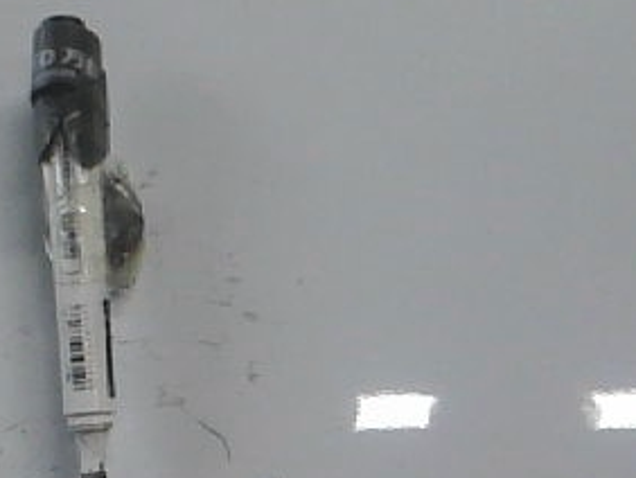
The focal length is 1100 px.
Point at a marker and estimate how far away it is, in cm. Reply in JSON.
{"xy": [86, 183], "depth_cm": 30.8}
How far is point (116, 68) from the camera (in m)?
0.340
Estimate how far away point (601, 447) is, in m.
0.322
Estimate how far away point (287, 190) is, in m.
0.334
